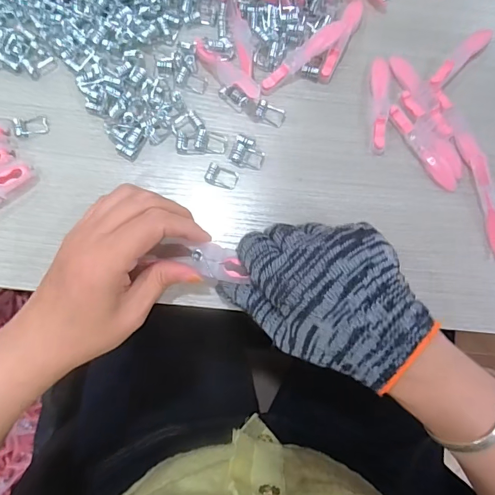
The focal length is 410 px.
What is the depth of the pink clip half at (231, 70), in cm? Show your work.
Endpoints: (195, 51), (259, 97)
True size ≈ 5.9 cm
Size in the image = √((259 - 195)² + (97 - 51)²) = 79 px
Distance from the camera = focal length × true size / size in the image = 410 × 5.9 / 79 = 30.6 cm
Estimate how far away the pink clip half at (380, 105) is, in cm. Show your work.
Endpoints: (380, 57), (380, 153)
True size ≈ 7.5 cm
Size in the image = 153 - 57 = 96 px
Distance from the camera = focal length × true size / size in the image = 410 × 7.5 / 96 = 32.0 cm
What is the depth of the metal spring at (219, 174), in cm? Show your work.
Endpoints: (206, 171), (236, 184)
True size ≈ 2.5 cm
Size in the image = √((236 - 206)² + (184 - 171)²) = 33 px
Distance from the camera = focal length × true size / size in the image = 410 × 2.5 / 33 = 31.1 cm
